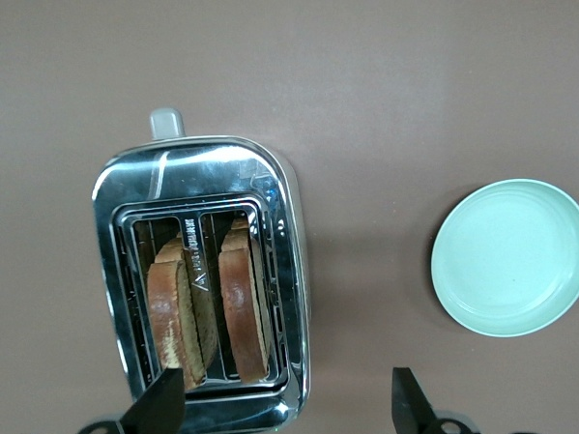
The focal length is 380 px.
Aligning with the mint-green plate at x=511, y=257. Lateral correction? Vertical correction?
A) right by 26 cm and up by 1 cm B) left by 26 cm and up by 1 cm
A
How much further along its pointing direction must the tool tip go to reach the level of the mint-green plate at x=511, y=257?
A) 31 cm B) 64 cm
A
